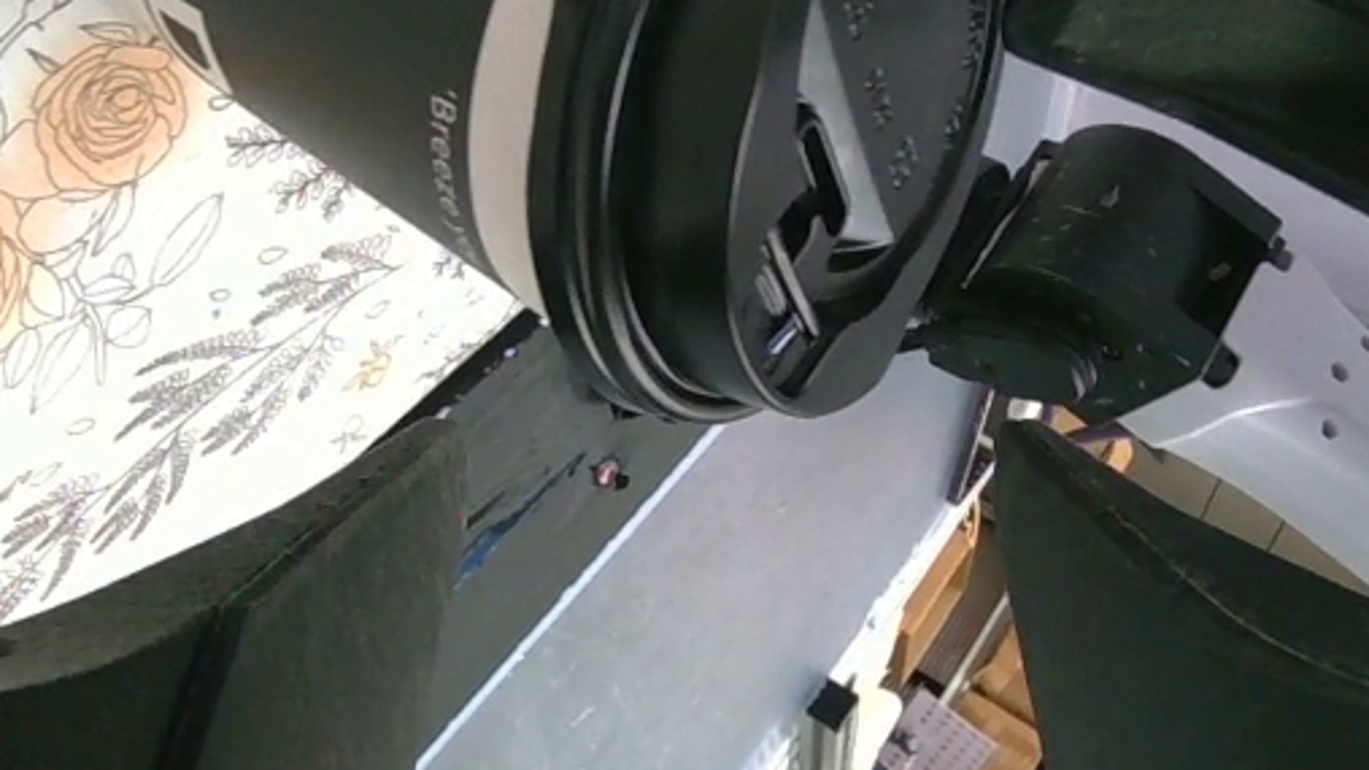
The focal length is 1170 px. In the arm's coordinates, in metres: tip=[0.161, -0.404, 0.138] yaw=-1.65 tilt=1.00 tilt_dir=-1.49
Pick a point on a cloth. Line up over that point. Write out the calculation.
Cloth: at (17, 322)
Where the gripper would land: (134, 124)
Offset right in the image ≈ -0.031 m
Offset up in the image ≈ -0.023 m
Image right, in the arm's axes = (cos(yaw), sin(yaw)) = (cos(-1.65), sin(-1.65)) = (-0.079, -0.997)
Image up, in the arm's axes = (-sin(yaw), cos(yaw)) = (0.997, -0.079)
Move = offset right × image right + offset up × image up = -0.031 × (-0.079, -0.997) + (-0.023) × (0.997, -0.079) = (-0.020, 0.033) m
Target = tip + move = (0.161, -0.404) + (-0.020, 0.033) = (0.141, -0.371) m
Distance to move = √((-0.020)² + 0.033²) = 0.039 m
Lined up before moving (within 0.02 m)? 0.039 ≥ 0.02, so no
